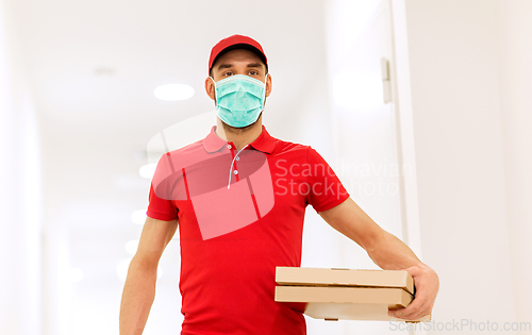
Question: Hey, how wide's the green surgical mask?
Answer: around 0.19 metres

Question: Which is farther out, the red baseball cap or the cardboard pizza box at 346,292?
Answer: the red baseball cap

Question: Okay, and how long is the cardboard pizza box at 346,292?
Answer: around 0.35 metres

